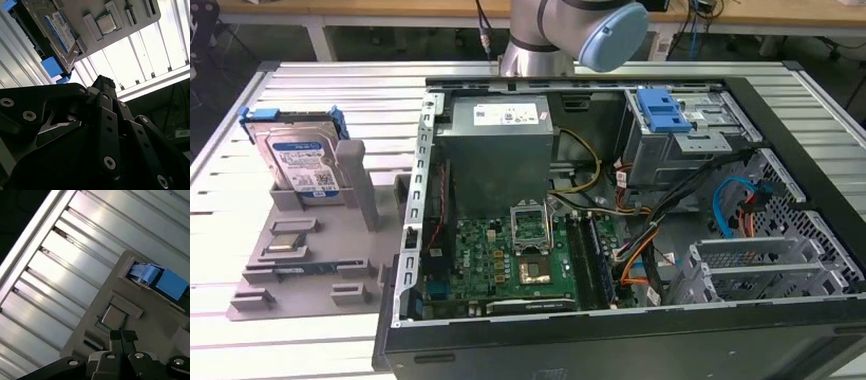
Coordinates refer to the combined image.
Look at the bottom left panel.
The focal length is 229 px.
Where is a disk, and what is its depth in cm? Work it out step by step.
Pixel: (171, 283)
Edge pixels: (160, 277), (183, 292)
Size in the image = √((183 - 160)² + (292 - 277)²) = 27 px
Actual size ≈ 2.7 cm
Depth = focal length × actual size / size in the image = 229 × 2.7 / 27 = 22.9 cm
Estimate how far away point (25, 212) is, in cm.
119.7
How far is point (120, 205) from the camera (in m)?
0.385
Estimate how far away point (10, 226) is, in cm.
119.0
